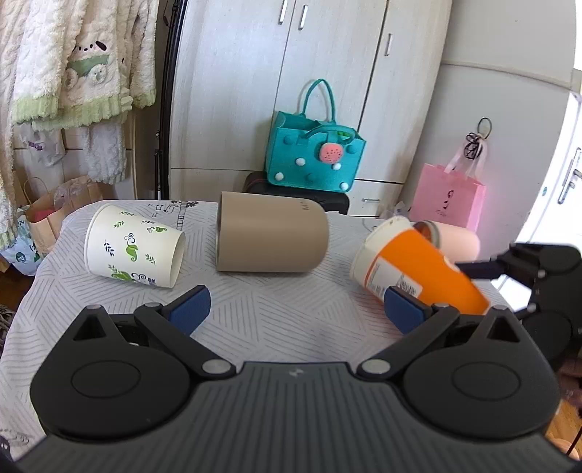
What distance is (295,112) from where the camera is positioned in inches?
35.24

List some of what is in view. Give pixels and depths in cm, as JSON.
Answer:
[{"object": "table", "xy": [276, 313], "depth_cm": 22.7}, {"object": "pink cup", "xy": [455, 238], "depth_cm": 32.1}, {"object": "tan cup", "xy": [271, 238], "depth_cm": 23.1}, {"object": "pink paper bag", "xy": [449, 198], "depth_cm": 87.8}, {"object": "teal felt bag", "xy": [315, 156], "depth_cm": 79.5}, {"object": "orange cup", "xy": [411, 269], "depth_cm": 20.6}]

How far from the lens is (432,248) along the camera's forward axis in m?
0.218

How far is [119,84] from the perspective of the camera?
1.529 feet

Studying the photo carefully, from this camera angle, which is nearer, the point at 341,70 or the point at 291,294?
the point at 291,294

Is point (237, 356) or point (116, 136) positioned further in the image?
point (116, 136)

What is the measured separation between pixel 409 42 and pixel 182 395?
3.965 ft

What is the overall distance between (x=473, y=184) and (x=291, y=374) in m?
0.935

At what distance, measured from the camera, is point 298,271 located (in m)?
0.267

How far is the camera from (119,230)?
18.5cm

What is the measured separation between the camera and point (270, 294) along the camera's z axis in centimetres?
24.4

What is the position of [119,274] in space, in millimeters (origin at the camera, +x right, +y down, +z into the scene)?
(-144, 41, 187)

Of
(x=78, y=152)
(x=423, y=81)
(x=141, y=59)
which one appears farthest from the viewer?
(x=423, y=81)

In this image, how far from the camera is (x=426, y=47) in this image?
0.866 m

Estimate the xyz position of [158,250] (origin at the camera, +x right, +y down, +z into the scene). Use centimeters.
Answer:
(-10.7, 2.0, 19.3)

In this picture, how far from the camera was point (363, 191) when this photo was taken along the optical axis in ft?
3.850

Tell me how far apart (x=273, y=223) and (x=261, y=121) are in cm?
74.2

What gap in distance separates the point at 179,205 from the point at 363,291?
25.0 centimetres
